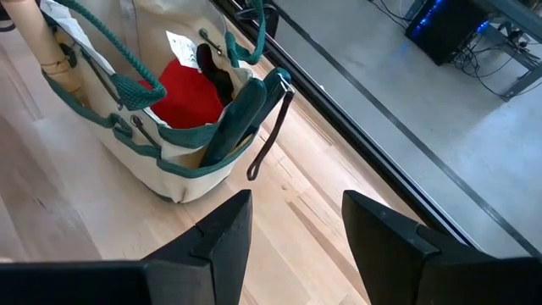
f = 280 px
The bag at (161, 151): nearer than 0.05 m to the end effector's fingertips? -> No
